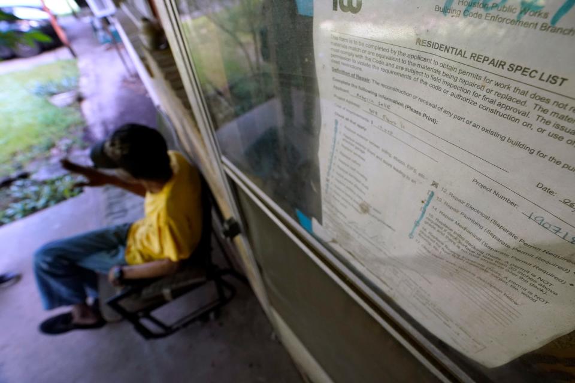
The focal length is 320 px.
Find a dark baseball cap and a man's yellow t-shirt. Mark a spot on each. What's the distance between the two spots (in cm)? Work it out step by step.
Dark baseball cap: at (133, 151), depth: about 100.2 cm
Man's yellow t-shirt: at (168, 218), depth: about 103.4 cm
Gap across the image: about 23.5 cm
Depth gap = 103.4 - 100.2 = 3.2 cm
Distance = sqrt(gap across the image^2 + depth gap^2) = sqrt(23.5^2 + 3.2^2) = 23.7 cm
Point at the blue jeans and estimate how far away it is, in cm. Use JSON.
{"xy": [77, 264], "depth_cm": 134.6}
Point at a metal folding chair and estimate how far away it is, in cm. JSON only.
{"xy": [180, 283], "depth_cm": 113.2}
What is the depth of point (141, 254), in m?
1.211
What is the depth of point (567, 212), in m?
0.340
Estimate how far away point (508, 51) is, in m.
0.326
